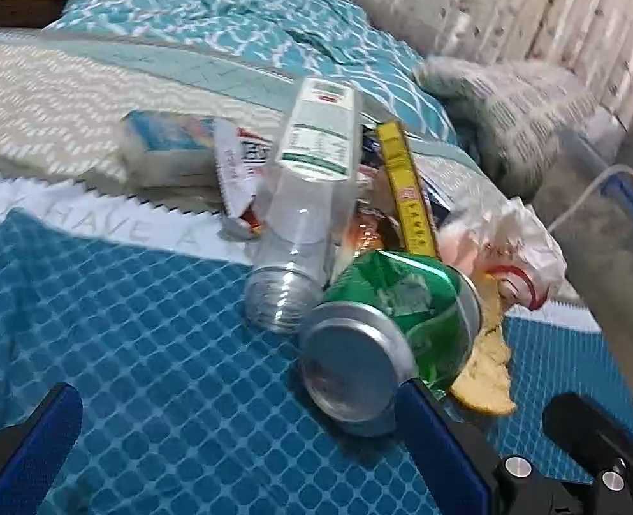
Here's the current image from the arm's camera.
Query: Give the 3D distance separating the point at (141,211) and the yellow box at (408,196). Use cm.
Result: 18.4 cm
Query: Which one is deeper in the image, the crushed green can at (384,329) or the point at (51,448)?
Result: the crushed green can at (384,329)
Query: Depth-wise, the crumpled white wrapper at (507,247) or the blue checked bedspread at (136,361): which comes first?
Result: the blue checked bedspread
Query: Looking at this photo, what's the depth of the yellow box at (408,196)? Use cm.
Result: 27.4 cm
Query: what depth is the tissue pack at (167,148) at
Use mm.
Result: 246 mm
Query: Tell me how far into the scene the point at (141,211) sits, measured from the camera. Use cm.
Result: 23.8 cm
